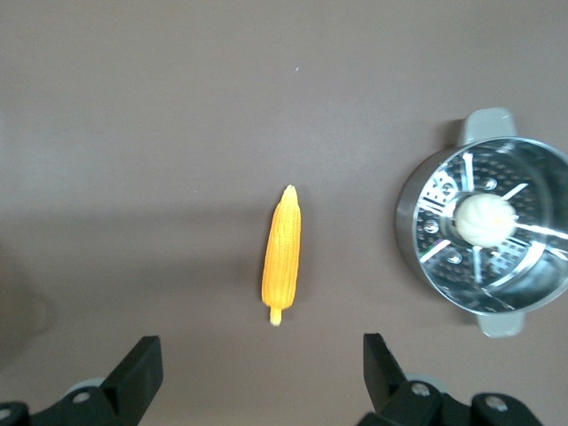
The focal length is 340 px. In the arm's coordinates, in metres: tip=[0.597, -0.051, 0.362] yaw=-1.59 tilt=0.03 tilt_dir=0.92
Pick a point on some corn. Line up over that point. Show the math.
Corn: pixel (282, 250)
Spot straight below the gripper: (282, 233)
Offset right in the picture ≈ 0.000 m
Offset up in the picture ≈ -0.025 m
Picture right, in the arm's axes = (cos(yaw), sin(yaw)) = (cos(-1.59), sin(-1.59)) = (-0.019, -1.000)
Picture up, in the arm's axes = (-sin(yaw), cos(yaw)) = (1.000, -0.019)
Move = offset right × picture right + offset up × picture up = 0.000 × (-0.019, -1.000) + (-0.025) × (1.000, -0.019) = (-0.025, 0.000) m
New position = tip + move = (0.597, -0.051) + (-0.025, 0.000) = (0.572, -0.051) m
Distance to move = √((-0.025)² + 0.000²) = 0.025 m
Lined up before the move (within 0.02 m)? 0.025 ≥ 0.02, so no
